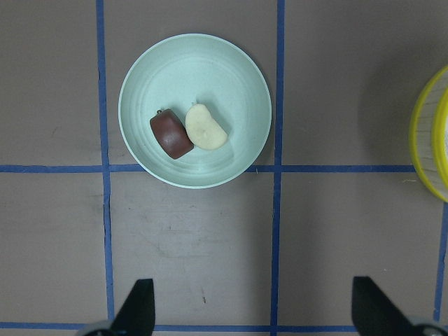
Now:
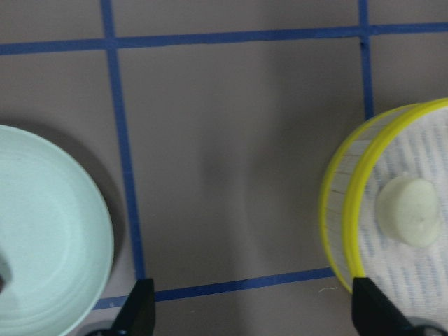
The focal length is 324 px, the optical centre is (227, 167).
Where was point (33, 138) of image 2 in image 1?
[230, 46]
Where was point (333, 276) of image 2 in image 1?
[414, 172]
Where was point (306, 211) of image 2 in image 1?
[400, 121]
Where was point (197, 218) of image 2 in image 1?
[322, 117]
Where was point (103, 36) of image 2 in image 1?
out of view
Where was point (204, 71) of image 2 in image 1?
[340, 12]
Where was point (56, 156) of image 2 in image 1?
[240, 61]
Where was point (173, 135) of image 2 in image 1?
[313, 56]
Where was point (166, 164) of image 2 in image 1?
[306, 77]
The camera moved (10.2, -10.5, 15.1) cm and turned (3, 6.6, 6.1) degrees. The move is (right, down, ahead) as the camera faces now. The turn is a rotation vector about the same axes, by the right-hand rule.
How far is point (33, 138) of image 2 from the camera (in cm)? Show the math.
In image 1: (230, 46)
Lens distortion: small
Without the rotation = (230, 46) rotated by (-3, -6.6, -6.1) degrees = (181, 66)
Shift in x = 181 - 33 = 148 px
Pixels from centre = 181 - 227 = -46 px
Depth = (focal length * move right - pixels from centre * move ahead) / shift = (324 * 10.2 - (-46) * 15.1) / 148 = (3304.8 - (-694.6)) / 148 = 3999.4 / 148 = 27.0 cm
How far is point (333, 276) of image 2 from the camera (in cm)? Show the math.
In image 1: (414, 172)
Lens distortion: small
Without the rotation = (414, 172) rotated by (-3, -6.6, -6.1) degrees = (368, 171)
Shift in y = 171 - 276 = -105 px
Pixels from centre = 171 - 167 = 4 px
Depth = (focal length * move down - pixels from centre * move ahead) / shift = (324 * (-10.5) - 4 * 15.1) / (-105) = (-3402 - 60.4) / (-105) = -3462.4 / (-105) = 33.0 cm
